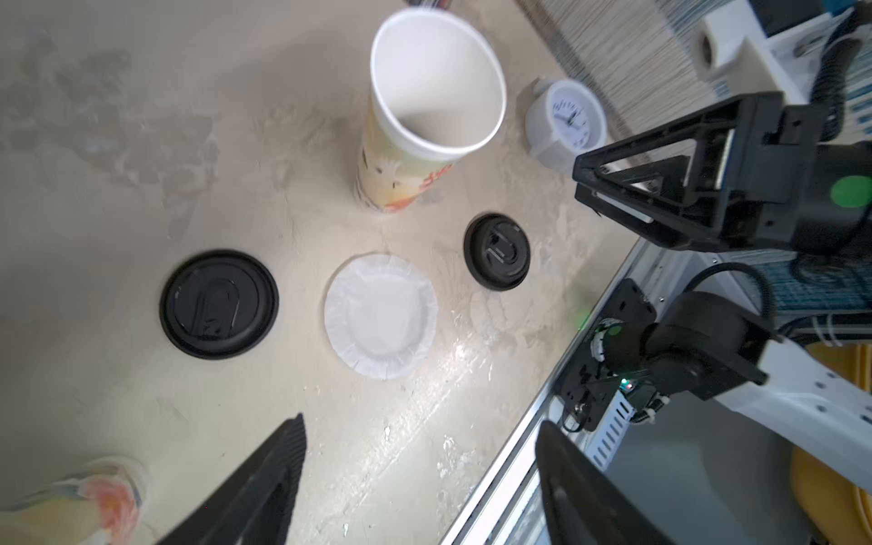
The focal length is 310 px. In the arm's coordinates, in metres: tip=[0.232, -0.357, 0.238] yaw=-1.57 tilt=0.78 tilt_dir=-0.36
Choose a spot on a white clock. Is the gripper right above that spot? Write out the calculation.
White clock: at (566, 123)
Spot straight below the gripper: (348, 376)
Offset right in the image ≈ 0.270 m
Offset up in the image ≈ 0.300 m
Image right, in the arm's axes = (cos(yaw), sin(yaw)) = (cos(-1.57), sin(-1.57)) = (0.001, -1.000)
Image up, in the arm's axes = (-sin(yaw), cos(yaw)) = (1.000, 0.001)
Move = offset right * image right + offset up * image up = 0.270 * (0.001, -1.000) + 0.300 * (1.000, 0.001) = (0.300, -0.270) m
Target = tip + move = (0.232, -0.357) + (0.300, -0.270) = (0.532, -0.627) m
Distance to move = sqrt(0.300^2 + (-0.270)^2) = 0.404 m
Lined up (within 0.02 m)? 0.404 >= 0.02, so no
